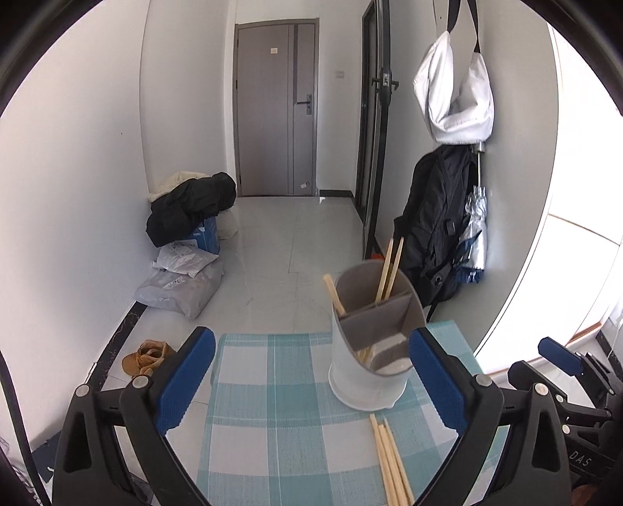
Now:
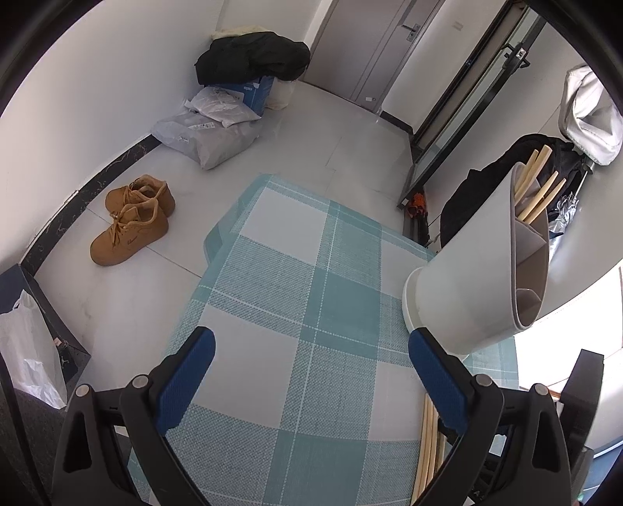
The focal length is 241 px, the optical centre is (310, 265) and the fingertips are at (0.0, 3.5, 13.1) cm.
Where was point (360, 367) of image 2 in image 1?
[310, 432]
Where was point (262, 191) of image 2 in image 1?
[223, 349]
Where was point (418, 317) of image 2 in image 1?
[340, 392]
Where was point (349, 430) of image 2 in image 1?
[313, 469]
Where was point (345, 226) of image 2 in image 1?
[282, 349]
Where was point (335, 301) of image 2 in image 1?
[284, 400]
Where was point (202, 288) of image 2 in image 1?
[208, 417]
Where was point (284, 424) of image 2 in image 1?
[270, 472]
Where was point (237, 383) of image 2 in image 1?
[239, 458]
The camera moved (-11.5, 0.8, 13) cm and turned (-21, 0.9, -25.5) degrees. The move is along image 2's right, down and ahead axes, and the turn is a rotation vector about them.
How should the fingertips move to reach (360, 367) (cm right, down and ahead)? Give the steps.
Same point in image 1: (310, 432)
Lens distortion: too large to triangulate
Estimated depth ~ 18.0 cm
Right of the camera ~ 4.1 cm
Down from the camera ~ 8.3 cm
From the fingertips = (right, down, depth) - fingertips = (4.1, 8.3, 18.0) - (0.0, 3.5, 13.1) = (4.1, 4.8, 4.9) cm
Between the fingers? no
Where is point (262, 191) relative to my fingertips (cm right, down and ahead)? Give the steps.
Same point in image 1: (223, 349)
Lens distortion: too large to triangulate
Estimated depth ~ 24.2 cm
Right of the camera ~ -5.1 cm
Down from the camera ~ -7.8 cm
From the fingertips = (right, down, depth) - fingertips = (-5.1, -7.8, 24.2) - (0.0, 3.5, 13.1) = (-5.1, -11.3, 11.1) cm
Between the fingers? no
